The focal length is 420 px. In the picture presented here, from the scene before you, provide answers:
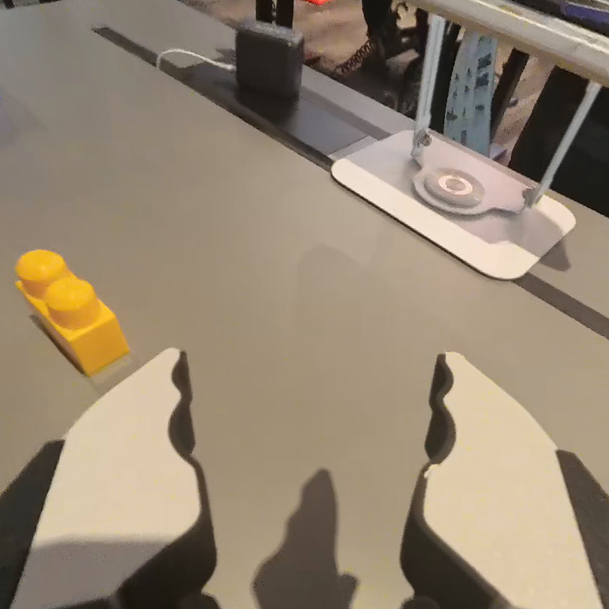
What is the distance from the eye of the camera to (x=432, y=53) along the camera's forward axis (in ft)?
1.408

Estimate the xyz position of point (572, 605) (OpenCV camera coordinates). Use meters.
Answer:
(0.039, 0.043, 0.053)

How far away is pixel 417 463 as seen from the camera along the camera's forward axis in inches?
9.89

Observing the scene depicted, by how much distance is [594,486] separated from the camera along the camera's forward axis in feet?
0.240

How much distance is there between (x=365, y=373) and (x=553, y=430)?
13.6 cm

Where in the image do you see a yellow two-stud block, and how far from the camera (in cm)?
(71, 309), 24.5 cm

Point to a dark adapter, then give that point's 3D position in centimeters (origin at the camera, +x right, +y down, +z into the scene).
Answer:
[269, 56], at (-3.9, -27.8, 55.7)

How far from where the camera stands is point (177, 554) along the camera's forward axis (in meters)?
0.061

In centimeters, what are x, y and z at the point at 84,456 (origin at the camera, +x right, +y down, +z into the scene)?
(-4.4, 3.1, 8.0)

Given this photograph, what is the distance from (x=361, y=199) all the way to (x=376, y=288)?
0.126m

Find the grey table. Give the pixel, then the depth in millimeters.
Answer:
(299, 259), 377 millimeters

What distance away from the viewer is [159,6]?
0.763 metres

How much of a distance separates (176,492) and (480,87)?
179.1 cm

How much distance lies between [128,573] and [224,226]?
0.360 m

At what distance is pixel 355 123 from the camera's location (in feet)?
1.837

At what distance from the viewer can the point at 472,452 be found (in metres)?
0.082

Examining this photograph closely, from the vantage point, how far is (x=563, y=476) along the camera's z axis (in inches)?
2.98
